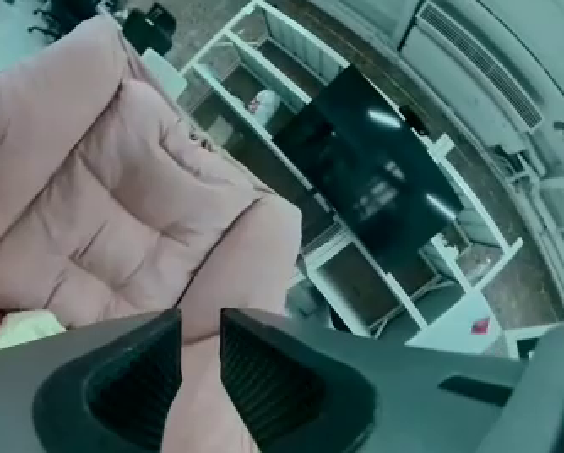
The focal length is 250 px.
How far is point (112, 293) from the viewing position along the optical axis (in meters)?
0.410

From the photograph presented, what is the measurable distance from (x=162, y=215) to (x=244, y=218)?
0.608 ft

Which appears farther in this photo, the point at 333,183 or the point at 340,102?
the point at 333,183

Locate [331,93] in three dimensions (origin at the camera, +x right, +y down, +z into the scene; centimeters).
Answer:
(35.5, -82.6, 153.9)

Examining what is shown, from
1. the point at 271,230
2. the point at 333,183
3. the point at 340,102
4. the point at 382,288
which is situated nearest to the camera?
the point at 271,230

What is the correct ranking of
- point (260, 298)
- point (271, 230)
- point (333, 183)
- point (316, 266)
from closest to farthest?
1. point (260, 298)
2. point (271, 230)
3. point (333, 183)
4. point (316, 266)

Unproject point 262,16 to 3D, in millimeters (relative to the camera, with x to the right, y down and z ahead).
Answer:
(-67, -2281, 2260)

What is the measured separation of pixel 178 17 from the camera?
8.143ft

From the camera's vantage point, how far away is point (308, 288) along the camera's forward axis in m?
2.363

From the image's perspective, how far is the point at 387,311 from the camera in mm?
2510

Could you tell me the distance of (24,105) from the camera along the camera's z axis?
0.643 feet

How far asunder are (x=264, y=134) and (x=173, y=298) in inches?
67.50

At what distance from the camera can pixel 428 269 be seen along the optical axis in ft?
8.292

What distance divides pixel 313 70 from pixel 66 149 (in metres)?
2.673

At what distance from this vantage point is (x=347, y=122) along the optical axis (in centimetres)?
160.8

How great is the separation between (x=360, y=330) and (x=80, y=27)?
243.7cm

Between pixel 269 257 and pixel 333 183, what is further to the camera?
pixel 333 183

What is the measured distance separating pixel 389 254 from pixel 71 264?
1.885 m

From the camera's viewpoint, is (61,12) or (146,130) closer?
(146,130)

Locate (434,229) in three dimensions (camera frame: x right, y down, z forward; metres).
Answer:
(1.057, 0.041, 1.769)

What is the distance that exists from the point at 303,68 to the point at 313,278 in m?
2.062

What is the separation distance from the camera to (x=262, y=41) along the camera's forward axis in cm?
239.4

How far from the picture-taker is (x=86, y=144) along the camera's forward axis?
0.330m
